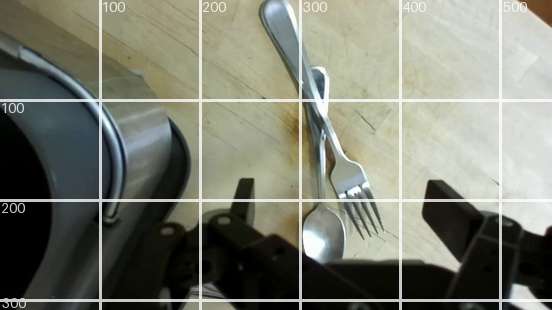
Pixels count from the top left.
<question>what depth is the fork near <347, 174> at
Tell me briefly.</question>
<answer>The depth of the fork near <347, 174> is 10.1in.</answer>
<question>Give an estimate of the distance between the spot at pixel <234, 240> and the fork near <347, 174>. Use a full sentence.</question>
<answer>A straight line from the spot at pixel <234, 240> to the fork near <347, 174> would be 6.7in long.</answer>
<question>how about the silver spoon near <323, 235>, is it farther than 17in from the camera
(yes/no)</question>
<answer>No.</answer>
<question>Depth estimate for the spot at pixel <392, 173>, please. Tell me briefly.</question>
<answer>The depth at the spot at pixel <392, 173> is 10.2in.</answer>
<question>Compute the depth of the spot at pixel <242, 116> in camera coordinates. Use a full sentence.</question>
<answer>The spot at pixel <242, 116> appears at a camera distance of 9.7in.</answer>
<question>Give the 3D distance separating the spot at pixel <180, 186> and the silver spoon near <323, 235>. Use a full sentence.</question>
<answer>The silver spoon near <323, 235> lies at a distance from the spot at pixel <180, 186> of about 5.0in.</answer>
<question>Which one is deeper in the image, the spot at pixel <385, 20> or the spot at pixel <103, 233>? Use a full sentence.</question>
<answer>In terms of distance to the camera, between the spot at pixel <103, 233> and the spot at pixel <385, 20> the larger belongs to the spot at pixel <385, 20>.</answer>
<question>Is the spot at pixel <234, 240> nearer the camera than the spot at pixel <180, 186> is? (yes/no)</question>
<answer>Yes.</answer>
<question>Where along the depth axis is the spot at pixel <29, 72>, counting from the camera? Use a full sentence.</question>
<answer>Judging by eye, the spot at pixel <29, 72> is 4.5in from the camera.</answer>
